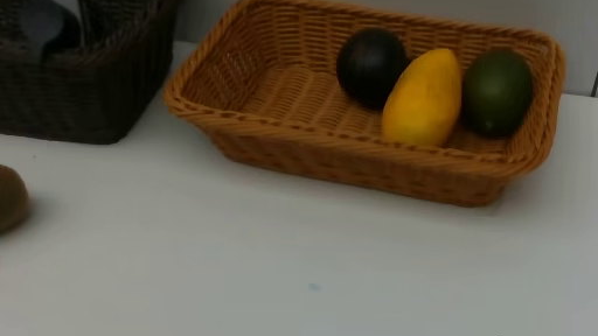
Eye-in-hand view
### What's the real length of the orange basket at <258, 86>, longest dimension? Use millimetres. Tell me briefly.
The actual length of the orange basket at <258, 86> is close to 297 mm.

